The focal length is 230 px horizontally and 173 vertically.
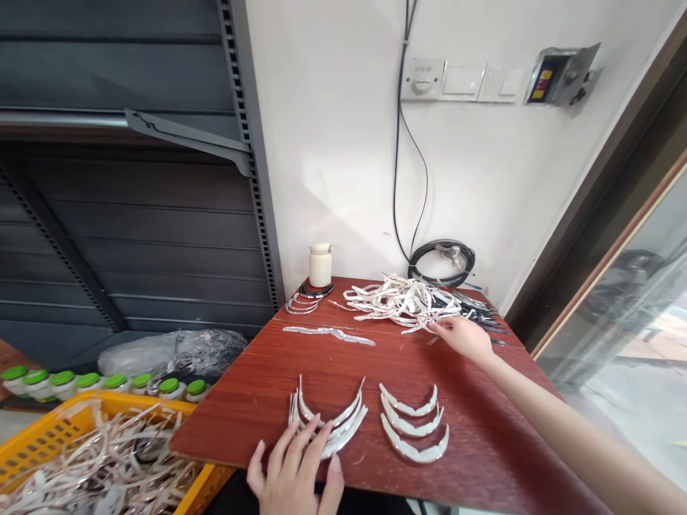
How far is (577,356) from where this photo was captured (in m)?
0.64

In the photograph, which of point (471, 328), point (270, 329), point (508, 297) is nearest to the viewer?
point (471, 328)

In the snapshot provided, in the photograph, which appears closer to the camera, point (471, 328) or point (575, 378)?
point (471, 328)

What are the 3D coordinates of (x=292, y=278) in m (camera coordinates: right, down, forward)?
(-0.182, 0.102, 0.832)

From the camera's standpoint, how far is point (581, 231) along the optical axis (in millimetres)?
497

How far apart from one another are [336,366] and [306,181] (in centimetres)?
59.1

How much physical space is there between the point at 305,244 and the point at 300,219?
10.6 centimetres

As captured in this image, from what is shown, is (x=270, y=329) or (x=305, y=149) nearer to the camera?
(x=270, y=329)

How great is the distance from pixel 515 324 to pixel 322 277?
65.1 centimetres

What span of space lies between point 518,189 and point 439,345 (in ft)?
1.95

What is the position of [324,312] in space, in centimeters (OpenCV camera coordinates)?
(-4.9, 19.0, 59.0)

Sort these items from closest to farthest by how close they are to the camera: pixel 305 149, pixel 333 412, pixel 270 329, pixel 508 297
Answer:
pixel 333 412 → pixel 270 329 → pixel 305 149 → pixel 508 297

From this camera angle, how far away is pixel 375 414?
342mm

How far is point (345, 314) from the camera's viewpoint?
0.58m

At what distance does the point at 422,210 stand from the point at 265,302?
669mm

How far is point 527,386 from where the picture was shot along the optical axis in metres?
0.30

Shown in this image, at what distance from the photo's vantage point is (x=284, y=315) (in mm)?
576

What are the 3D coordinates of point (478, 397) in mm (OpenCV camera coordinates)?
(223, 308, 356)

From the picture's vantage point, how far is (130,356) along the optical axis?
32.50 inches

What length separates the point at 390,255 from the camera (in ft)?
2.39

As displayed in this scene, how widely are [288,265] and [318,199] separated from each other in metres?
0.32

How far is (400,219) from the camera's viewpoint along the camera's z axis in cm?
66.3
